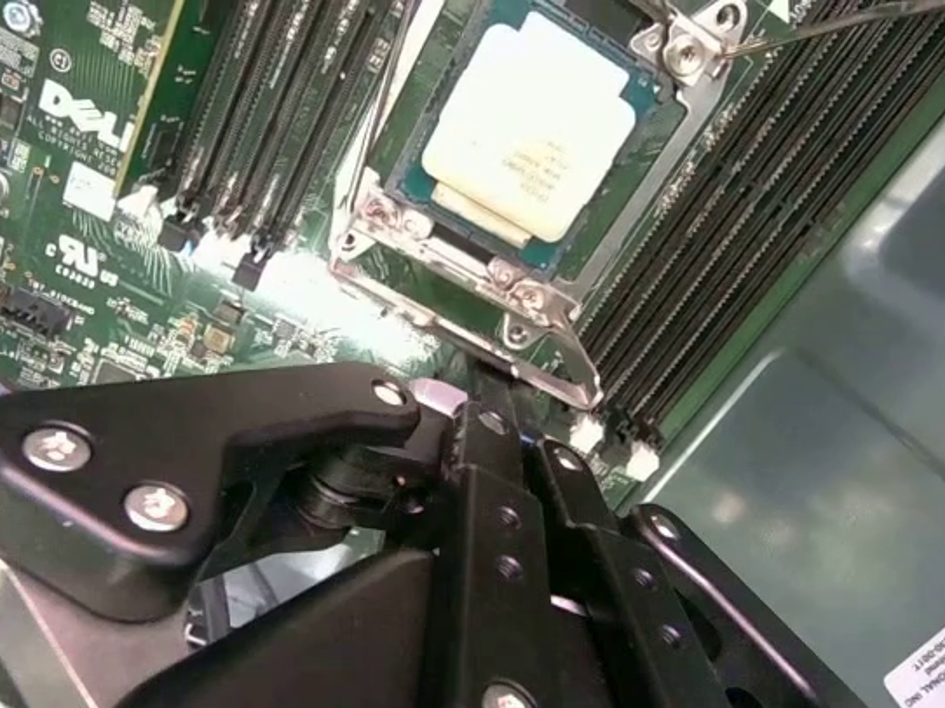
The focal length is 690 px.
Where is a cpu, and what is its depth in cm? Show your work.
Pixel: (536, 133)
Endpoints: (474, 222), (582, 42)
Size in the image = sqrt((582 - 474)^2 + (222 - 42)^2) = 210 px
True size: about 5.0 cm
Depth = focal length * true size / size in the image = 690 * 5.0 / 210 = 16.4 cm
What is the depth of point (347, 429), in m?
0.105
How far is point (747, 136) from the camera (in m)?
0.178
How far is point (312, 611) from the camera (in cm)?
7.2
